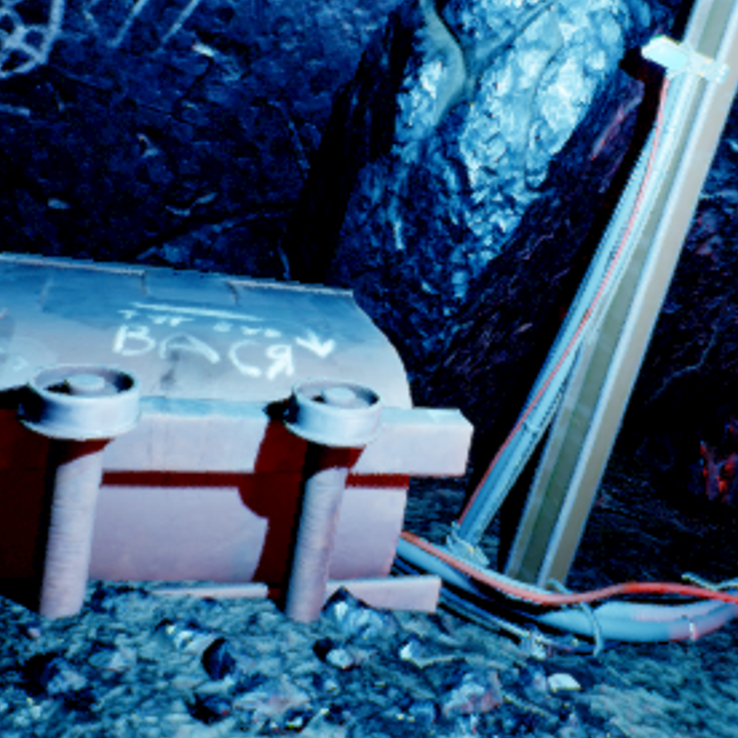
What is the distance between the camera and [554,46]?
3.09 meters

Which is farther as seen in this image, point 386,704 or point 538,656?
point 538,656

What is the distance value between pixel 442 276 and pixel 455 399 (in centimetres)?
72

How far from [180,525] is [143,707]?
1.91 feet

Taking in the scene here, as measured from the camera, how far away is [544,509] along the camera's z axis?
10.1ft

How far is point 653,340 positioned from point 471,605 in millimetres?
1981

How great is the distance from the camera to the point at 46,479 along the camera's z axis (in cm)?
237

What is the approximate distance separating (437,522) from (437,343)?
2.48 feet

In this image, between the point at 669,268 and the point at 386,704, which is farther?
the point at 669,268

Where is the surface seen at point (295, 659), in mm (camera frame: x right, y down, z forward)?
(-169, 744, 2454)

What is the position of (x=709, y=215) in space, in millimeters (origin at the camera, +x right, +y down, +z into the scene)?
(1532, -693, 3593)

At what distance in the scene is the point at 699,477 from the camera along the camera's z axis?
15.7 feet

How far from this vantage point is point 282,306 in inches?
131

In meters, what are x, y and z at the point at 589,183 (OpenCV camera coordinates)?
(0.93, -0.79, 3.42)

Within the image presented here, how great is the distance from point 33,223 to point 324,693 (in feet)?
8.39

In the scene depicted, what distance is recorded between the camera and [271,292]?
3489 mm

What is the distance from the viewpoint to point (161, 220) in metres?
3.99

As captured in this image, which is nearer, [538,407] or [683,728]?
[683,728]

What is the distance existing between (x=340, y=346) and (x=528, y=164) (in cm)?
105

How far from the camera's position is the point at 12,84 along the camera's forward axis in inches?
136

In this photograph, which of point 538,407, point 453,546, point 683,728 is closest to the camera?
point 683,728

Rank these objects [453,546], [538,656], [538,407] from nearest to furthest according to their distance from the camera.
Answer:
[538,656] → [538,407] → [453,546]

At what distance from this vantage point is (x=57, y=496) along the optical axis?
2343mm
